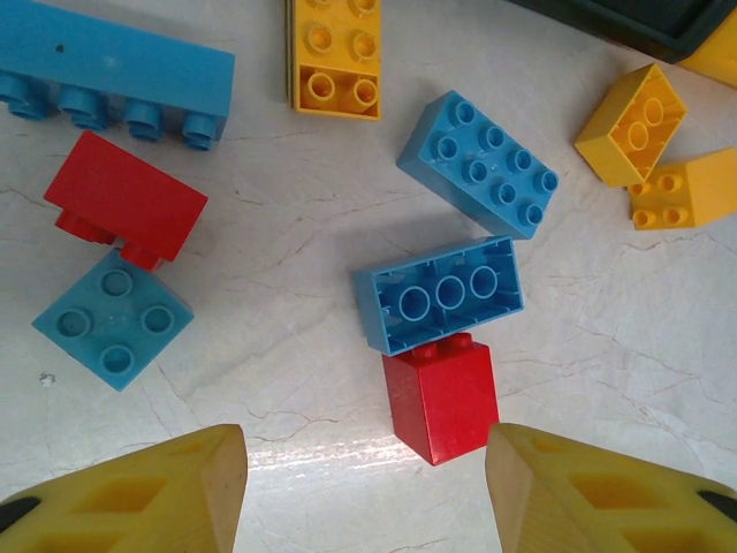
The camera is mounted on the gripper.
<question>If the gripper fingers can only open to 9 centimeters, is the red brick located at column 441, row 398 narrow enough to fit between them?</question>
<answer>yes</answer>
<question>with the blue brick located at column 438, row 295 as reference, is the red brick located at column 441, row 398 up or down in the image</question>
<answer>down</answer>
